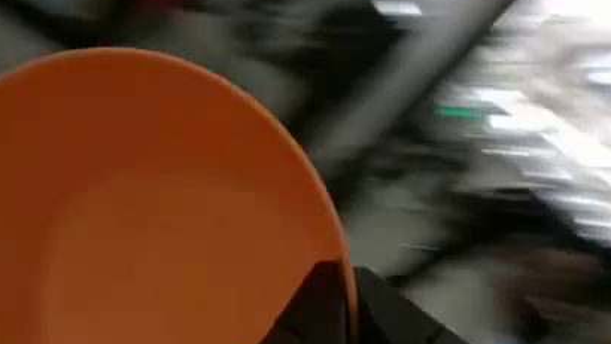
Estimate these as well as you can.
Query: What distance separates point (21, 343) from the camera? (Unit: mm) Return JSON.
Result: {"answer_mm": 139}
Query: What distance separates point (114, 246) from the camera? (Unit: mm) Return JSON.
Result: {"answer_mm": 145}
Query: What distance separates point (75, 292) from the camera? (Unit: mm) Return JSON.
Result: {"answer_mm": 144}
Query: What distance separates point (9, 314) from the camera? (Unit: mm) Return JSON.
Result: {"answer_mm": 139}
Query: What distance separates point (112, 225) from the camera? (Unit: mm) Return JSON.
Result: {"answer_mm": 145}
Query: What distance separates point (377, 320) from the camera? (Unit: mm) Return JSON.
Result: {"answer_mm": 76}
Query: Looking at this photo, what's the depth of point (6, 233)? (Unit: mm) Return JSON.
Result: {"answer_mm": 139}
